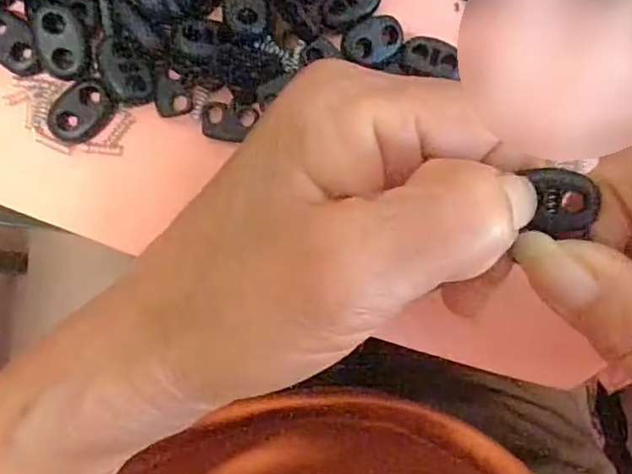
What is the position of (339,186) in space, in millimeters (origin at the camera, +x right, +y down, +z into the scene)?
(5, -10, 122)

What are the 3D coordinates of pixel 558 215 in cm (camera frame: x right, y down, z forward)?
(5.7, -0.5, 13.3)

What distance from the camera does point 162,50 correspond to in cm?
18.9

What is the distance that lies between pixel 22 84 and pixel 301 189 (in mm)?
118

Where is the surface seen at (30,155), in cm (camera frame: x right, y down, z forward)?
(-8.6, -2.5, 19.1)

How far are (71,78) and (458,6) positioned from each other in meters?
0.13

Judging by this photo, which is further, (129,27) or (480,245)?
(129,27)

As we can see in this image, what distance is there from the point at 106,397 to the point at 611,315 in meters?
0.11

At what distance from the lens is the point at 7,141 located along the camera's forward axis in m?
0.19

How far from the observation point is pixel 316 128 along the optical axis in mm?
121

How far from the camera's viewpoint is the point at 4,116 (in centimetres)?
19.2

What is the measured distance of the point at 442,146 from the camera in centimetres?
12.8

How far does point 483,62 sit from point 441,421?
0.644ft

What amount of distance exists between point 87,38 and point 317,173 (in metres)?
0.11

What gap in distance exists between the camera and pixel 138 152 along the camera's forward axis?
0.20 meters

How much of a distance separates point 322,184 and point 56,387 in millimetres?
74

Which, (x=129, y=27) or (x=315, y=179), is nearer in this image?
(x=315, y=179)

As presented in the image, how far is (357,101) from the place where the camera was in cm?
12.1

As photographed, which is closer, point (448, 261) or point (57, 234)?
point (448, 261)

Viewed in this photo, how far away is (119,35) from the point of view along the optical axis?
0.612ft

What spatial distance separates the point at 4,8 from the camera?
18.7 centimetres
